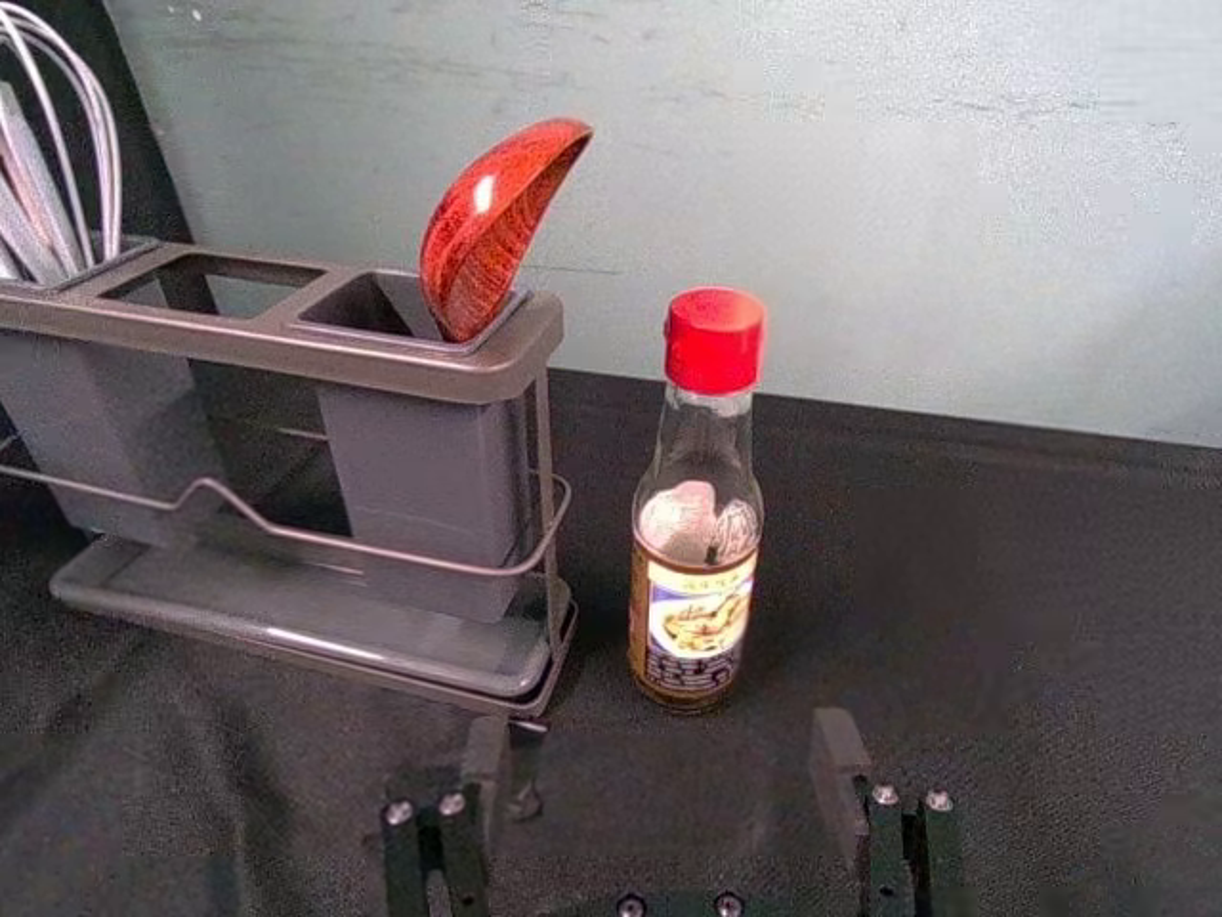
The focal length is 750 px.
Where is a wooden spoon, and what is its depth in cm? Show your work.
Pixel: (485, 220)
Edge pixels: (436, 320), (540, 122)
Apparent span = sqrt((540 - 436)^2 + (320 - 122)^2) = 224 px
Real span ≈ 5.5 cm
Depth = focal length * real span / apparent span = 750 * 5.5 / 224 = 18.4 cm
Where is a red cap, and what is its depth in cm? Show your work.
Pixel: (715, 323)
Edge pixels: (707, 394), (719, 286)
Apparent span = sqrt((719 - 707)^2 + (394 - 286)^2) = 109 px
Real span ≈ 3.3 cm
Depth = focal length * real span / apparent span = 750 * 3.3 / 109 = 22.7 cm
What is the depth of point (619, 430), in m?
0.48
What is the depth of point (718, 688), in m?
0.30
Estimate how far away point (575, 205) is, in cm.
77.4
